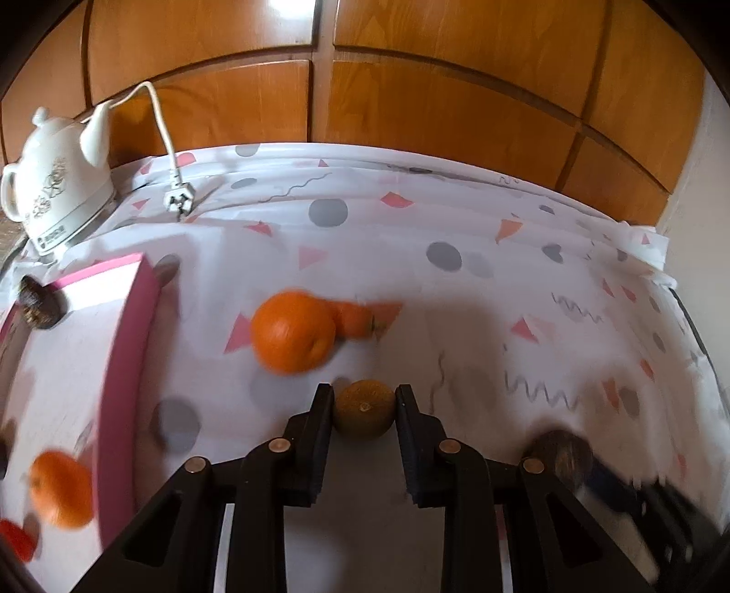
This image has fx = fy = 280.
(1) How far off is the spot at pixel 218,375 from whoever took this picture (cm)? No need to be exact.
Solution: 13cm
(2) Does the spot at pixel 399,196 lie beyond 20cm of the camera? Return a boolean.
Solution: True
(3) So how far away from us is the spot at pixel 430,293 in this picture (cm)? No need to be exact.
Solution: 19cm
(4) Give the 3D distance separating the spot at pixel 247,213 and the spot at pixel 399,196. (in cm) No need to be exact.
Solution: 15cm
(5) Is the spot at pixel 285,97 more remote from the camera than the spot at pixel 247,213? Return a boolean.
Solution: True
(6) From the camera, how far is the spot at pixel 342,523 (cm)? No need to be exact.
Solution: 9cm
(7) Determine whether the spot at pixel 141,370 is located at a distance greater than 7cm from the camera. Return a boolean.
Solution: True
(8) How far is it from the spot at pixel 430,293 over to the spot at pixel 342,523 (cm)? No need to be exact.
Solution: 15cm
